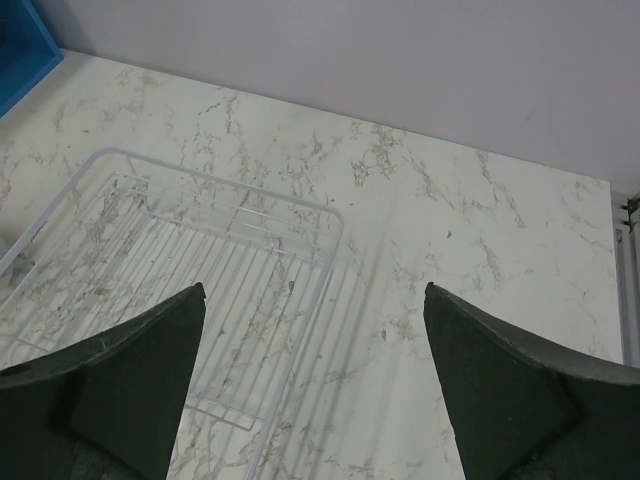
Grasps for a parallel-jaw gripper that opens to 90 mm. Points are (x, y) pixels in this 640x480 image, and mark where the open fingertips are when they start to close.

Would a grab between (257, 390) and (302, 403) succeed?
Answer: No

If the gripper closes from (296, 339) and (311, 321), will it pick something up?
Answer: No

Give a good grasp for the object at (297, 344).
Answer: [[293, 326], [315, 333]]

